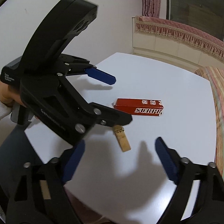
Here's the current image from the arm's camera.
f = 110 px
please estimate depth for the red carton near x=140, y=107
In m, please. Answer: 0.165 m
Measure how far the tan box near x=122, y=139 and the red carton near x=140, y=107 are from each other. In m, please. Answer: 0.059 m
From the camera, how far is the tan box near x=122, y=139 (m)? Answer: 0.142 m
From the camera, how far is point x=137, y=82 (m)? Answer: 0.227 m
